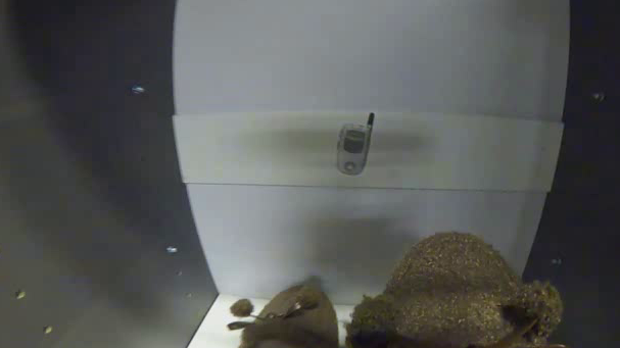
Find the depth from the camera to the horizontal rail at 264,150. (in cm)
28.9
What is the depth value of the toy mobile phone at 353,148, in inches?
10.6
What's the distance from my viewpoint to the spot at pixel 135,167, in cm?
25.3
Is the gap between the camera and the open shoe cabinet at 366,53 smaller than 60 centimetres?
yes
